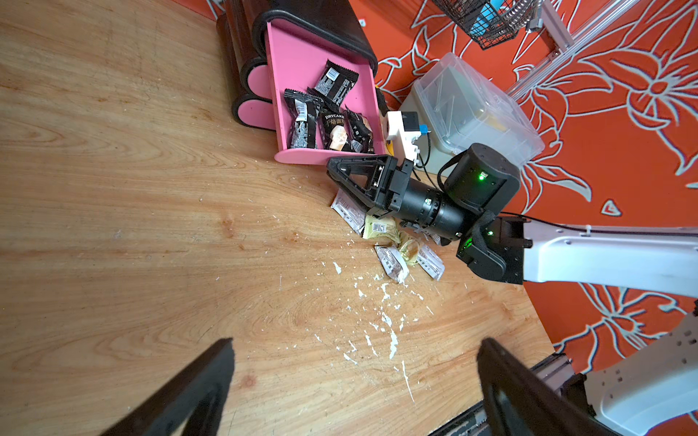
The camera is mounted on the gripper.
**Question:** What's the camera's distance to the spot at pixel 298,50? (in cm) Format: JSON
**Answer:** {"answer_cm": 34.5}

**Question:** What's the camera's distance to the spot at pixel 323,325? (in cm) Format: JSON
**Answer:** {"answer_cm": 32.4}

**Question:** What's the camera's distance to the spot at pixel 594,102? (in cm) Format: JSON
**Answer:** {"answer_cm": 65.4}

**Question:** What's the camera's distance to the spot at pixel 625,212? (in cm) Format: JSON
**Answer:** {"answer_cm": 59.0}

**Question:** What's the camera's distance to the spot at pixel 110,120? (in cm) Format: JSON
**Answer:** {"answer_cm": 29.2}

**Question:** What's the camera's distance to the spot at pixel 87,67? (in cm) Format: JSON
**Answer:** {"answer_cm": 30.5}

